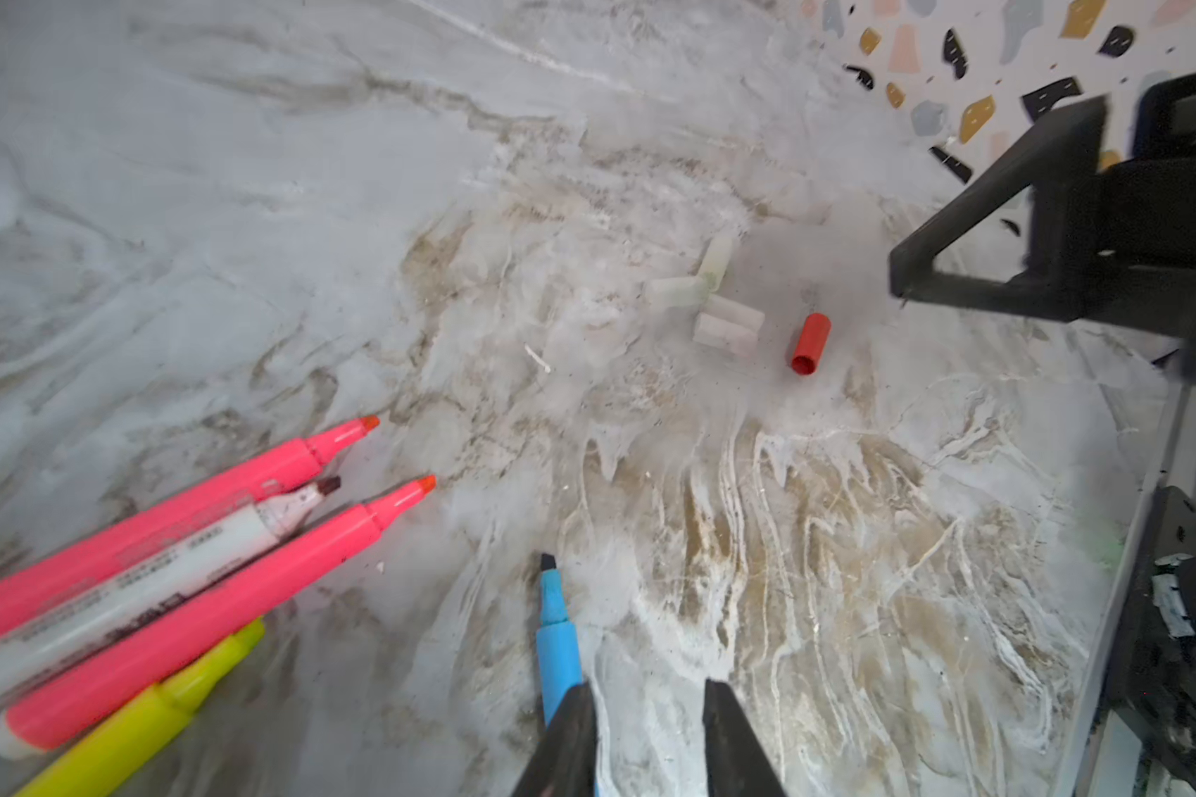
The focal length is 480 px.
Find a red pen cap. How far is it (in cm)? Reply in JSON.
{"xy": [811, 343], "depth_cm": 28.7}
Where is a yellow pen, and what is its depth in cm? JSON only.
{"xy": [117, 747], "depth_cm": 13.0}
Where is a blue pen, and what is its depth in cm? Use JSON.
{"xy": [556, 643], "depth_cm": 17.8}
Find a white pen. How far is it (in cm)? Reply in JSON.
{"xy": [153, 578], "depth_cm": 14.4}
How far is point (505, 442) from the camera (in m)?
0.214
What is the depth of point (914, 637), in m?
0.240
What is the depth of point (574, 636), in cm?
18.4
